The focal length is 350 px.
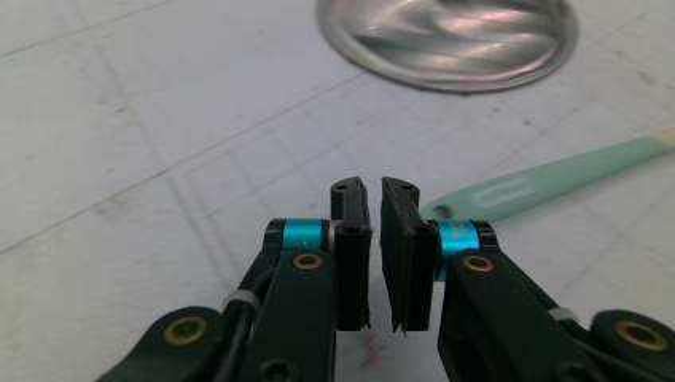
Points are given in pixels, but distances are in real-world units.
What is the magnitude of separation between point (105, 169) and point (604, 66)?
245mm

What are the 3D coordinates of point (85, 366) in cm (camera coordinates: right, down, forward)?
(-7.7, 5.4, 10.5)

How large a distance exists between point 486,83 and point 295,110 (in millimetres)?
93

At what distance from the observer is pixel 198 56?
186 millimetres

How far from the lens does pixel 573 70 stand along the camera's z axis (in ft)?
0.576

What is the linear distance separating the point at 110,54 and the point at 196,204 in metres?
0.119

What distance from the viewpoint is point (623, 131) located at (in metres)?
0.153

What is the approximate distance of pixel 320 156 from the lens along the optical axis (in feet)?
0.484

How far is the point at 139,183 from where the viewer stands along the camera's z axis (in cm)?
14.1

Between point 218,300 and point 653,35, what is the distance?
25.7 cm

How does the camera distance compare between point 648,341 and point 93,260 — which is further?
point 93,260

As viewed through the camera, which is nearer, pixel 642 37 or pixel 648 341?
pixel 648 341

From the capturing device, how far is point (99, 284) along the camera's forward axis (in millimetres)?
119

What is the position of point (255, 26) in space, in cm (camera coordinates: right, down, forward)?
(-4.8, -9.6, 20.1)

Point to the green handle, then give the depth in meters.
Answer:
[550, 180], 0.138 meters

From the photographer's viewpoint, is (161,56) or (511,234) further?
(161,56)

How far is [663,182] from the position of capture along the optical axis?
5.42 inches

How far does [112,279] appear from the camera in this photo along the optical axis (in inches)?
4.72
